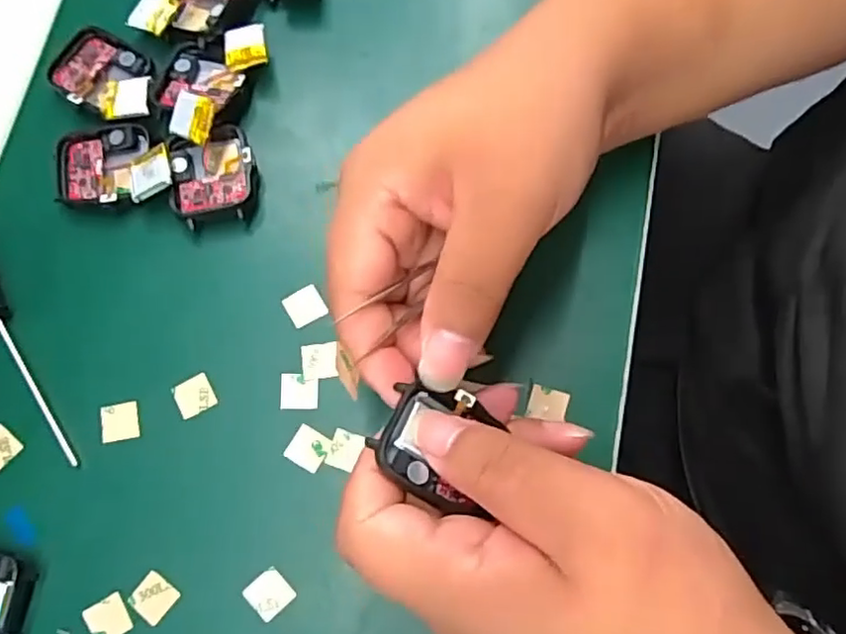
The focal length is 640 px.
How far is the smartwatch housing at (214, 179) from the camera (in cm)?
28.8
